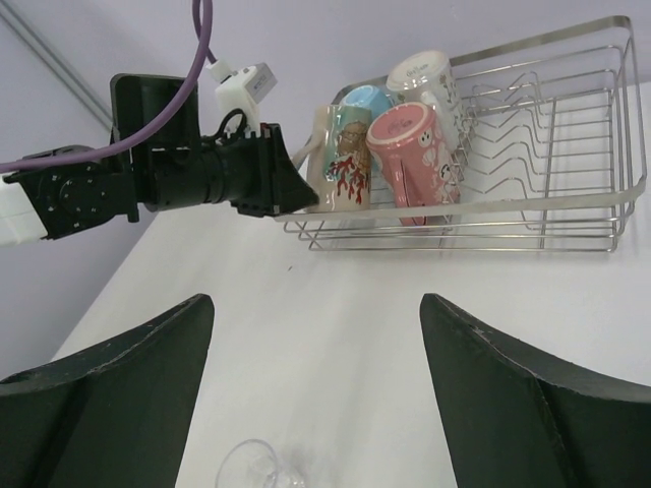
lateral gap from the fingertips to the pink mug @ (405, 141) (inches; use signs: + is right)	+3.6
fingers to the pink mug @ (405, 141) forward along the gripper's axis (inches)	11.4
